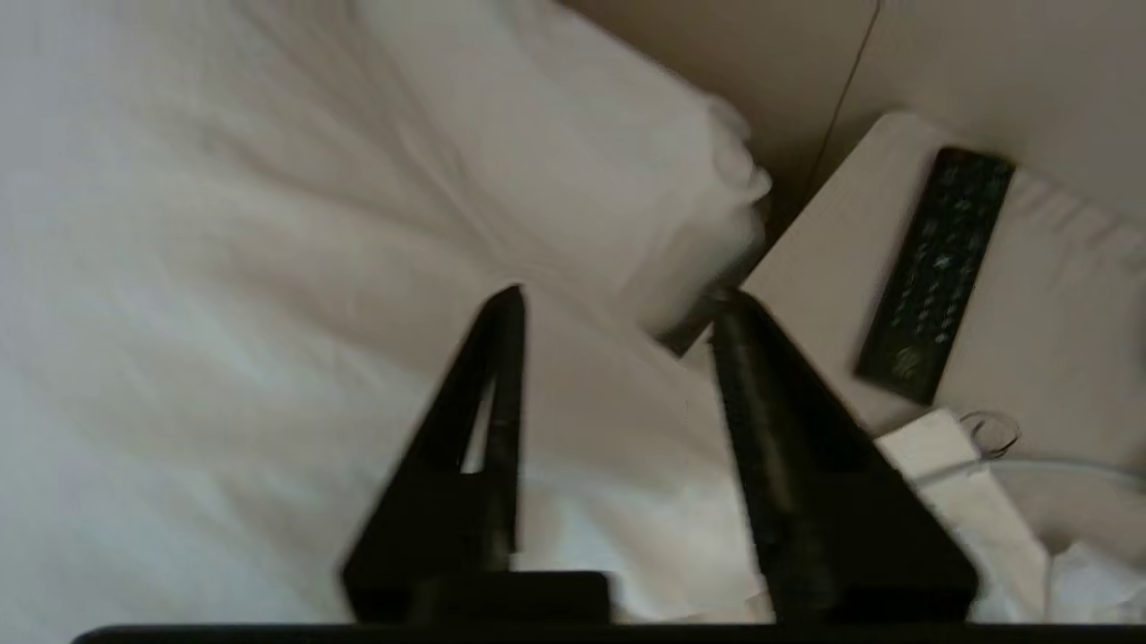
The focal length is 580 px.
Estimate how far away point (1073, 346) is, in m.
0.380
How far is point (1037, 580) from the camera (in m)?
0.337
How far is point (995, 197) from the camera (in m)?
0.399
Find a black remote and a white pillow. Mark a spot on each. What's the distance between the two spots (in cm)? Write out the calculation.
Black remote: at (939, 269), depth ≈ 39.7 cm
White pillow: at (582, 151), depth ≈ 38.1 cm
Offset in the image plane ≈ 25.9 cm
Depth offset = 39.7 − 38.1 = 1.6 cm
Straight-line distance = √(offset in the image plane² + depth offset²) = √(25.9² + 1.6²) = 25.9 cm
